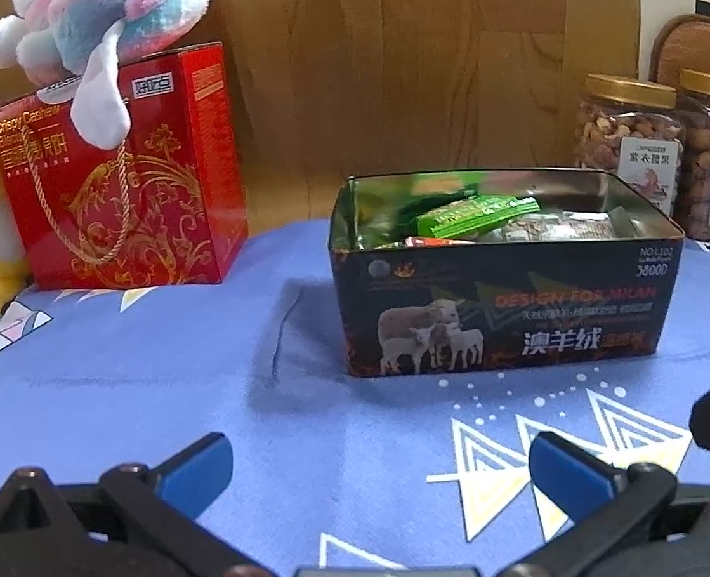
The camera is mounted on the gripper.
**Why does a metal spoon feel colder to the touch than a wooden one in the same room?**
Metal conducts heat away from the skin faster than wood does.

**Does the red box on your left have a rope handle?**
Yes, it does.

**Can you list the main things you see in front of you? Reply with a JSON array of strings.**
["red gift box", "plush toy", "dark open box with sheep on it", "wrapped packets", "jars with gold lids", "blue patterned cloth", "gripper fingers"]

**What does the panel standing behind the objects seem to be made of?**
It seems to be made of wood.

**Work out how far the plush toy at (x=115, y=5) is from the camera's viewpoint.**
25.6 cm

